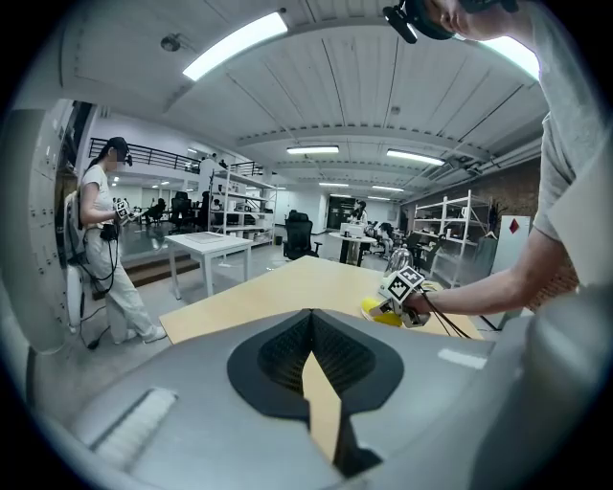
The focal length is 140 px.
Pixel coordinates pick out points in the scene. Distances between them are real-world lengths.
Query: Estimate the distance that separates point 177,186 and point 207,164. Reply in plain English.
Result: The direct distance between point 177,186 and point 207,164 works out to 6.2 feet.
Query: How far away does point 260,211 sit from the point where this was shot? Reply in plain English.
Result: The z-distance from the camera to point 260,211 is 13.0 feet.
Query: Farther one, point 420,266 or point 177,186? Reply in plain English.
Result: Between point 420,266 and point 177,186, the one lying at greater depth is point 177,186.
Query: Depth reading at point 207,164? Reply in plain English.
Result: The photo places point 207,164 at a depth of 19.7 feet.
Query: What is the direct line distance between point 420,266 and point 257,111? Reply in plain English.
Result: The 3D distance between point 420,266 and point 257,111 comes to 14.0 feet.
Query: What's the as-the-crow-flies distance from point 260,211 to point 292,122? Reply in plain English.
Result: Point 260,211 and point 292,122 are 8.1 feet apart.
Query: Tell me the distance from the camera to point 257,111. Reply in plain English.
Result: In this image, the depth of point 257,111 is roughly 6.4 feet.
